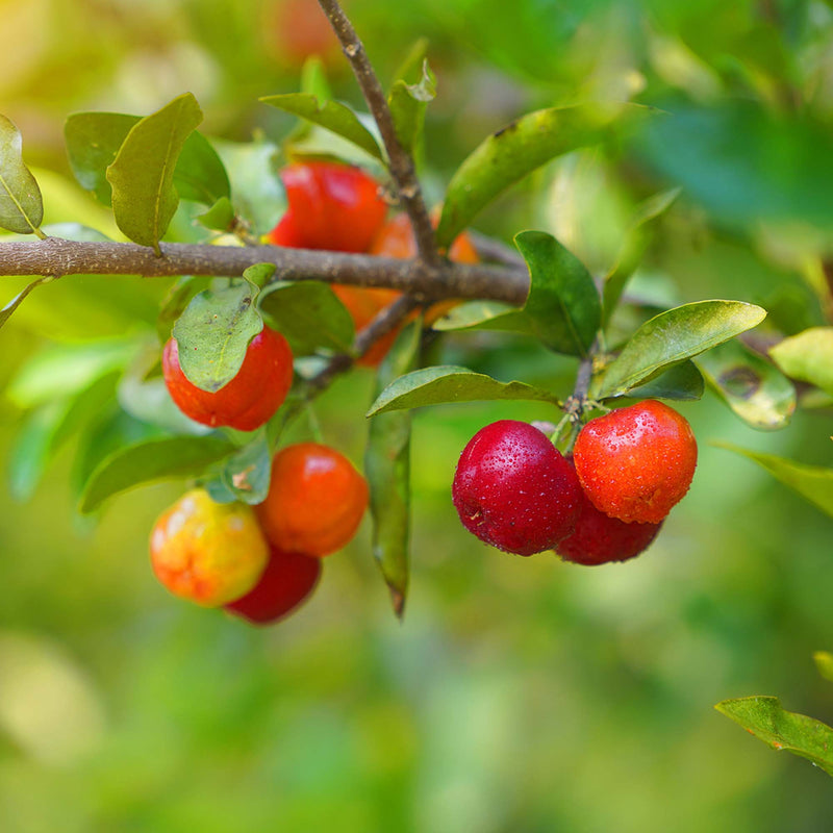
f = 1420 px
Query: Report the depth value at the ripe red fruit at column 515, row 488. Answer in cm. Roughly is fine. Write numbers in words.
Result: Twenty-three centimetres.
Query: Tell me the distance between the camera and the small new leaf at column 450, row 389. Answer in cm. Roughly is fine. Write numbers in words.
Result: Twenty-three centimetres.
Query: Not the pixel distance, the real one: how far is the surface at column 486, row 521 from the red cherry at column 241, row 389? Answer in cm. Roughly is fine. Write numbers in words.
Result: Five centimetres.
Query: What's farther from the viewpoint: the surface at column 352, row 184 or the cherry cluster at column 577, row 483?
Result: The surface at column 352, row 184.
Query: Say how far the cherry cluster at column 577, row 483 is from the small new leaf at column 450, row 389. Answer in cm. Roughly is fine. Write numbers in words.
Result: Three centimetres.
Query: Range to the red cherry at column 241, row 389? Answer in cm. Roughly is fine. Write numbers in words.
Result: Twenty-four centimetres.
